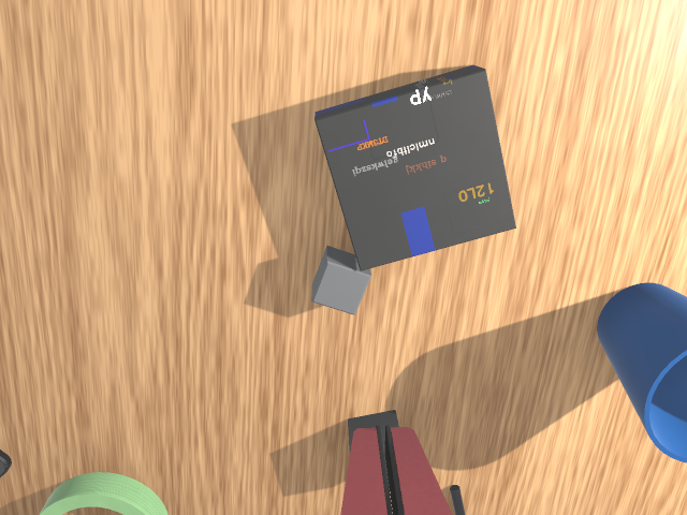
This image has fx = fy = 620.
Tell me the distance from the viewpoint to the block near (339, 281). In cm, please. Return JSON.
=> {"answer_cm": 39.5}
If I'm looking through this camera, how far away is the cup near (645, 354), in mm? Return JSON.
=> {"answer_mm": 368}
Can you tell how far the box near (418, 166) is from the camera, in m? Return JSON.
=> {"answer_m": 0.367}
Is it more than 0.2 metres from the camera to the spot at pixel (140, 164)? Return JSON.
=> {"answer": true}
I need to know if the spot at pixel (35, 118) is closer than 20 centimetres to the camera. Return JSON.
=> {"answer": false}
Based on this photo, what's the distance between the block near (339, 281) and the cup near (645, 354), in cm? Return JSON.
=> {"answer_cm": 19.0}
